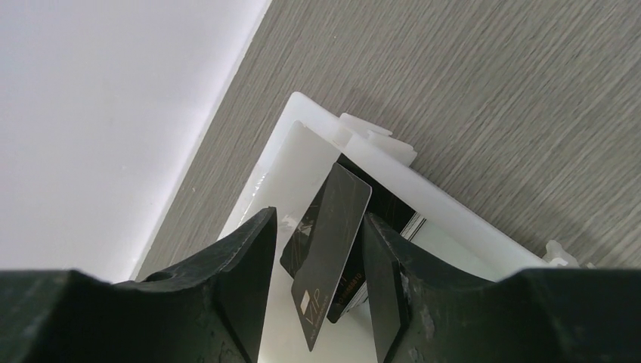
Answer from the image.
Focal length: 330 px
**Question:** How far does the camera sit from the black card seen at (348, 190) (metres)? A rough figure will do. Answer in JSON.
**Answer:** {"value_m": 0.18}

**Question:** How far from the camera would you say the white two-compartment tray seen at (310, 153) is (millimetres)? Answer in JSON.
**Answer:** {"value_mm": 166}

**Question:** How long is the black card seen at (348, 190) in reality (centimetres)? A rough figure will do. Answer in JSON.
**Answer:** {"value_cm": 9}

